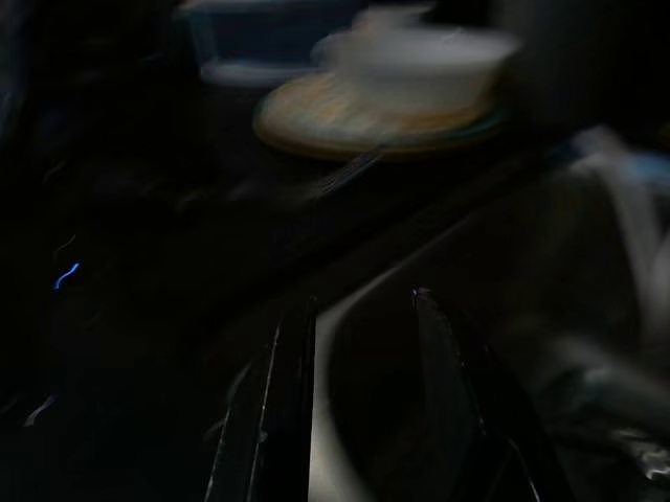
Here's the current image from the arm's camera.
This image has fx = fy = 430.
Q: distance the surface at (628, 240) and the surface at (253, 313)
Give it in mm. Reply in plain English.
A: 328 millimetres
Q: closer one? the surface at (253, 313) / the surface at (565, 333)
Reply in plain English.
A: The surface at (253, 313) sits closer.
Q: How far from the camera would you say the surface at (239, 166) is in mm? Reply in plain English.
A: I'd estimate 311 millimetres.
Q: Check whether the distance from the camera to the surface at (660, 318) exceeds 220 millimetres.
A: yes
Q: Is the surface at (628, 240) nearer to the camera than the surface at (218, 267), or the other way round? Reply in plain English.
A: The surface at (218, 267) is nearer.
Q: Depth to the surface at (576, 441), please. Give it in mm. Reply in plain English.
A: About 356 millimetres.
